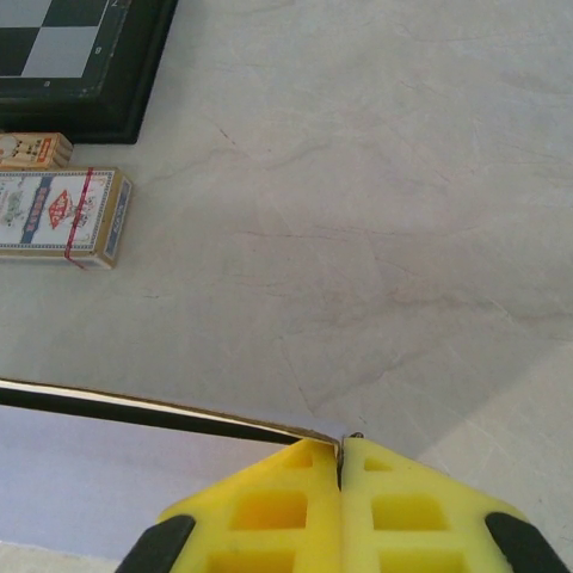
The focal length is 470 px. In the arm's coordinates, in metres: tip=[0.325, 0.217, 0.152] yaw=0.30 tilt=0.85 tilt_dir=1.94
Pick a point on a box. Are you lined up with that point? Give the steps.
Box: pixel (30, 217)
Going straight down, the gripper lands at: (364, 474)
Error right in the image ≈ -0.190 m
Error up in the image ≈ 0.140 m
Image right, in the arm's axes = (cos(yaw), sin(yaw)) = (cos(0.30), sin(0.30)) = (0.955, 0.296)
Image up, in the arm's axes = (-sin(yaw), cos(yaw)) = (-0.296, 0.955)
Move = error right × image right + error up × image up = -0.190 × (0.955, 0.296) + 0.140 × (-0.296, 0.955) = (-0.223, 0.077) m
Target = tip + move = (0.325, 0.217) + (-0.223, 0.077) = (0.102, 0.294) m
Length of the move = √((-0.223)² + 0.077²) = 0.236 m
Lined up (within 0.02 m)? 0.236 ≥ 0.02, so no
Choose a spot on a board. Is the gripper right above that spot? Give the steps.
Board: pixel (67, 66)
Going straight down, the gripper lands at: (364, 474)
Error right in the image ≈ -0.169 m
Error up in the image ≈ 0.230 m
Image right, in the arm's axes = (cos(yaw), sin(yaw)) = (cos(0.30), sin(0.30)) = (0.955, 0.296)
Image up, in the arm's axes = (-sin(yaw), cos(yaw)) = (-0.296, 0.955)
Move = error right × image right + error up × image up = -0.169 × (0.955, 0.296) + 0.230 × (-0.296, 0.955) = (-0.229, 0.170) m
Target = tip + move = (0.325, 0.217) + (-0.229, 0.170) = (0.096, 0.387) m
Length of the move = √((-0.229)² + 0.170²) = 0.285 m
Lined up (within 0.02 m)? 0.285 ≥ 0.02, so no
